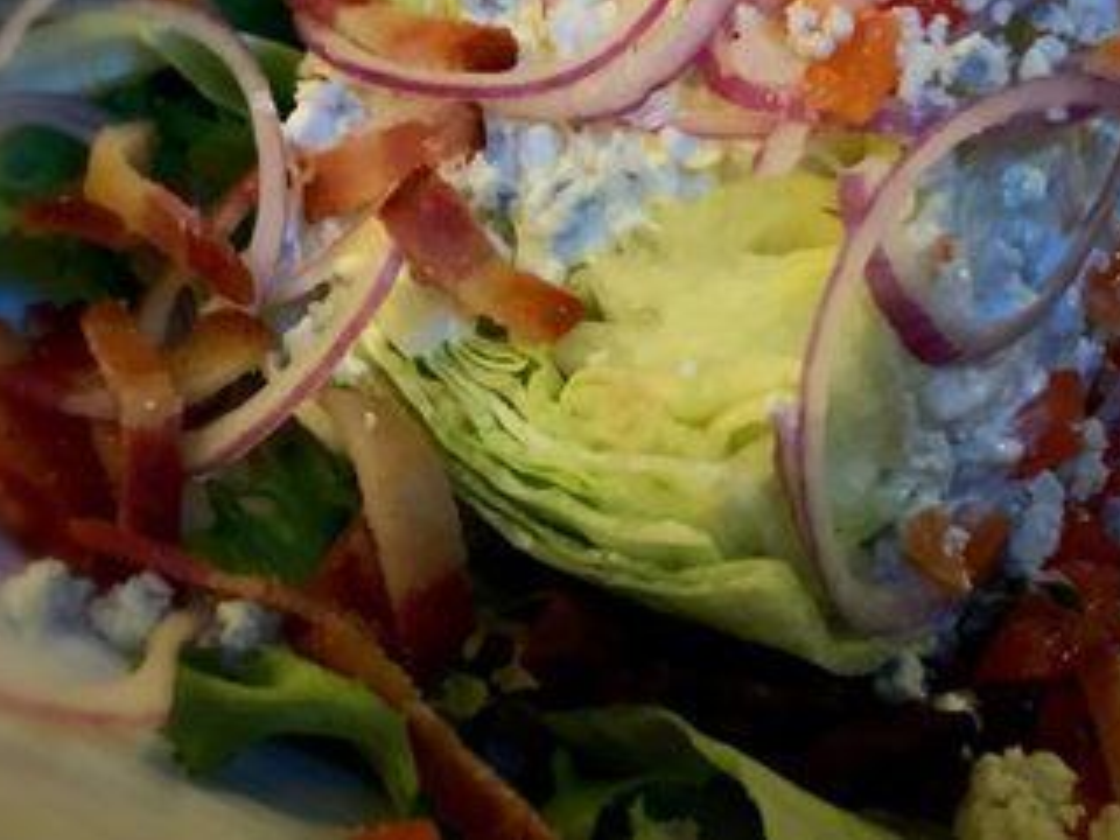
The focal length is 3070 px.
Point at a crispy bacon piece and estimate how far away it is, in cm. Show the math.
Position in the image: (407, 523)
Opposite edges: (365, 393), (449, 659)
Size in pixels = √((449 − 365)² + (659 − 393)²) = 279 px
True size ≈ 3.2 cm
Distance from the camera = focal length × true size ÷ size in pixels = 3070 × 3.2 ÷ 279 = 35.2 cm
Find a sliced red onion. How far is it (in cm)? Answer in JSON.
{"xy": [848, 292], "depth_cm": 35.5}
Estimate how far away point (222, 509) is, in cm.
35.0
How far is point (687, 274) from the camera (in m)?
0.368
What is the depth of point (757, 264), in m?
0.369
